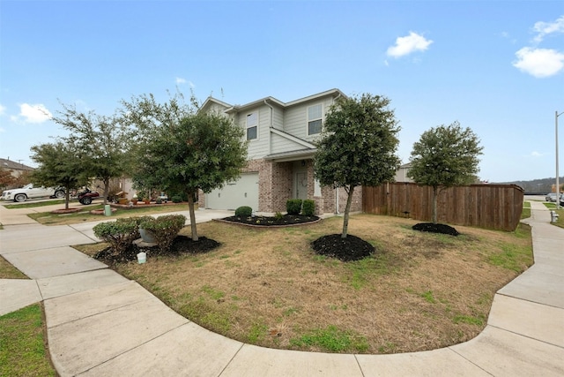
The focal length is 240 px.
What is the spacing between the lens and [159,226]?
5816 millimetres

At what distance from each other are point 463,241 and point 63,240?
1237cm

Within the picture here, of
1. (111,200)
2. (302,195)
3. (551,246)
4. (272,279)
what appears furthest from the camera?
(111,200)

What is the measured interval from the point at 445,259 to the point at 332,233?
302 centimetres

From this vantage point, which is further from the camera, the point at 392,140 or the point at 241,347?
the point at 392,140

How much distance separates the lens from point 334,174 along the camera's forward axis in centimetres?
575

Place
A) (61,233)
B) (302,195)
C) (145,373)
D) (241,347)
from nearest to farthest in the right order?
(145,373), (241,347), (61,233), (302,195)

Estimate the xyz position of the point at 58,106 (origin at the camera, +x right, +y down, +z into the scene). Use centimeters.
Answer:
(-1286, -472, 1361)

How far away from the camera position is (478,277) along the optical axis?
4656 mm

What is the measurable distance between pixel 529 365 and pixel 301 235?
5484 millimetres

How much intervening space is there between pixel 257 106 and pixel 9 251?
10777 mm

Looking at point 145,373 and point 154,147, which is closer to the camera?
point 145,373

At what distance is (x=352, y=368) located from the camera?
2.26 metres

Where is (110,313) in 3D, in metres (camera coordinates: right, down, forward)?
(-2.35, 1.71, 3.24)

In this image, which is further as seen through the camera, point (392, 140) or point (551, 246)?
point (551, 246)

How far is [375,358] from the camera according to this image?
240 cm

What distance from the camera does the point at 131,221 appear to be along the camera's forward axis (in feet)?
20.2

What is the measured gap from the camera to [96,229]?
5.62m

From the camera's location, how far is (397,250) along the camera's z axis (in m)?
6.05

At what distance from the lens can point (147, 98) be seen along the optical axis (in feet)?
19.7

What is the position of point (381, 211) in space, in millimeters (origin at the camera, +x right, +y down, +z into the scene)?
(5332, 1232, 12711)

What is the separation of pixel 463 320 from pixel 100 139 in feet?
60.6

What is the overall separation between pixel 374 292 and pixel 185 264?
3929mm
